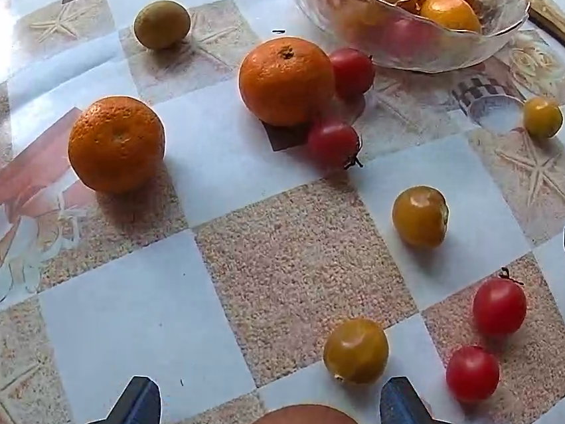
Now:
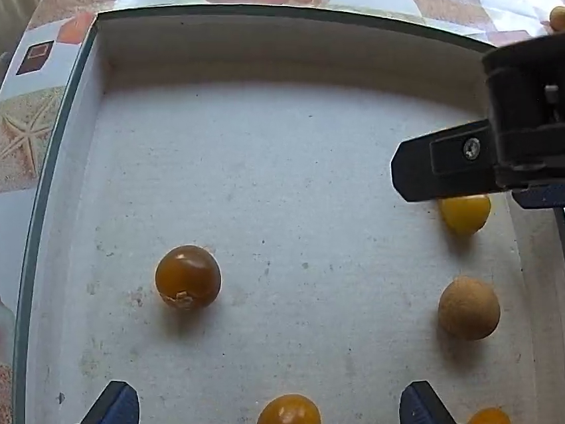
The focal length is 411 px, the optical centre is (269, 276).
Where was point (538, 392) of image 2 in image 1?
out of view
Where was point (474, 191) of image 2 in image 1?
moved
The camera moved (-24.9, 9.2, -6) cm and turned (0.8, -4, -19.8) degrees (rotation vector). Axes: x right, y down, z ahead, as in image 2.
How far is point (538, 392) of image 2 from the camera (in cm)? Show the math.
Same point in image 1: out of view, so can't triangulate
Estimated depth ≈ 15.2 cm
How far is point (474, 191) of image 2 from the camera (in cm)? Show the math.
Same point in image 1: it moved, so can't triangulate
Estimated depth ≈ 9.5 cm
